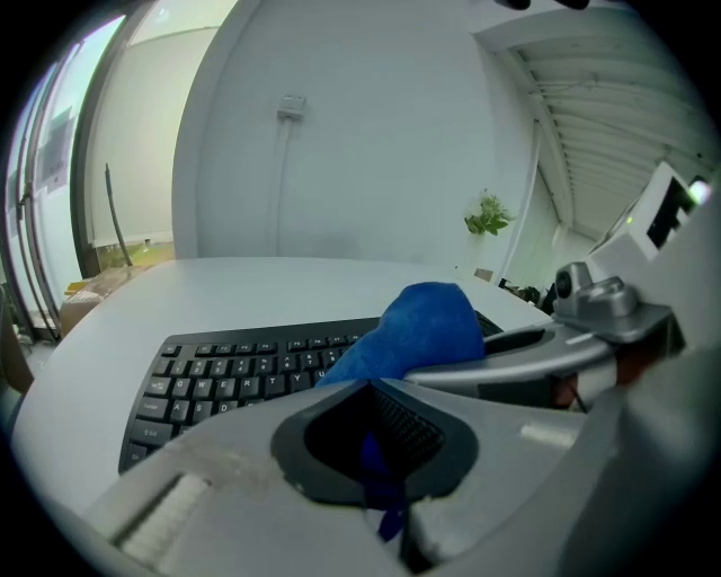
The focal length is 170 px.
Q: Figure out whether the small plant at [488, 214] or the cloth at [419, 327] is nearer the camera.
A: The cloth
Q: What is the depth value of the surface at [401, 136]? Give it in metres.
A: 0.553 m
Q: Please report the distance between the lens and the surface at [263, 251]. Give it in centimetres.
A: 55.1 cm
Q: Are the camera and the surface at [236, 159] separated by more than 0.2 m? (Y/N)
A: Y
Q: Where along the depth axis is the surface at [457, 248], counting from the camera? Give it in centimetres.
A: 96.3 cm
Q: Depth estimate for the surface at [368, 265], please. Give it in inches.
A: 20.8 in
